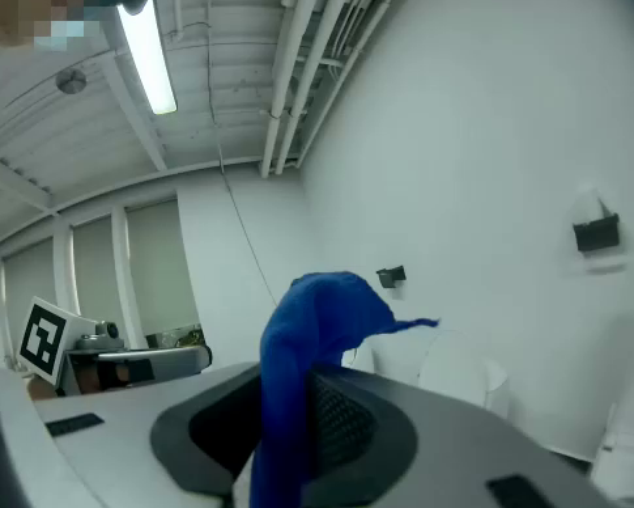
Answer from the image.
(1) Which object has the greater depth, the point at column 211, row 227 or the point at column 392, row 275?
Solution: The point at column 211, row 227.
(2) whats closer to the camera the point at column 398, row 301 or the point at column 154, row 227
Solution: The point at column 398, row 301.
(3) please estimate depth for the point at column 285, row 372
Solution: 0.09 meters.
(4) Tell me how far into the scene the point at column 169, row 259 sits, measured from the camera.
Solution: 1.88 meters.
(5) how far apart the point at column 211, row 227 and the point at column 285, row 372
Solution: 2.28 meters.
(6) Could you estimate how far the point at column 382, row 288 is from the camera?
Solution: 1.53 meters.
(7) Let me check the distance from the point at column 398, row 301 to the point at column 382, row 288.
Solution: 0.18 meters.
